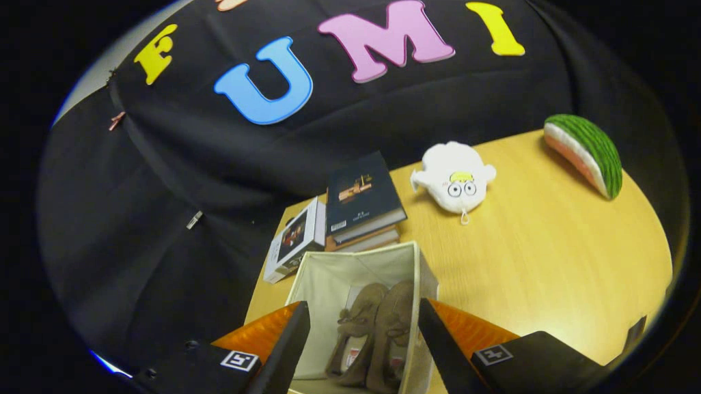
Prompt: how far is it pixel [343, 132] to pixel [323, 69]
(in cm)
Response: 26.9 cm

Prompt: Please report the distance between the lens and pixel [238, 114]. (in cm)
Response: 71.3 cm

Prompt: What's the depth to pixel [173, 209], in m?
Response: 0.837 m

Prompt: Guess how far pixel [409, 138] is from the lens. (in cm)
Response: 75.9 cm

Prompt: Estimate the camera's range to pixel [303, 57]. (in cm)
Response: 57.8 cm

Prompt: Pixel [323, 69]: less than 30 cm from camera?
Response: no

